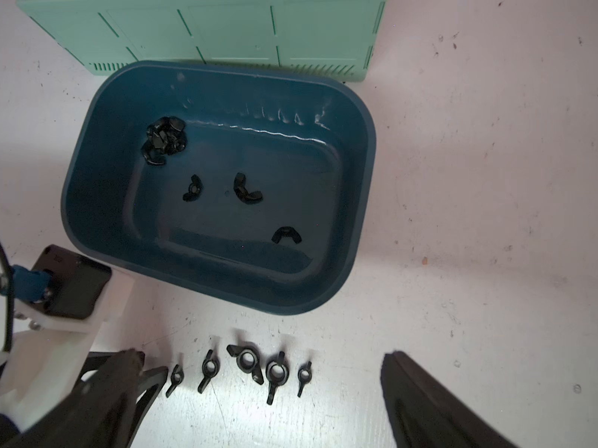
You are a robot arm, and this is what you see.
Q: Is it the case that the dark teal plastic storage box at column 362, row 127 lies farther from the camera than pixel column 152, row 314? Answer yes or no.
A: no
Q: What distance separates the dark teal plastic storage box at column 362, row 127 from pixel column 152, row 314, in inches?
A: 9.8 in
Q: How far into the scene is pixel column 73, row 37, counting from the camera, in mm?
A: 234 mm
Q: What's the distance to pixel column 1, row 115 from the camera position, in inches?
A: 11.2 in
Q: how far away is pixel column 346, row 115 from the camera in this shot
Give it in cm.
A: 20.7 cm
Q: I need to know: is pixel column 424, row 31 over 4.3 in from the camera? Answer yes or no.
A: yes
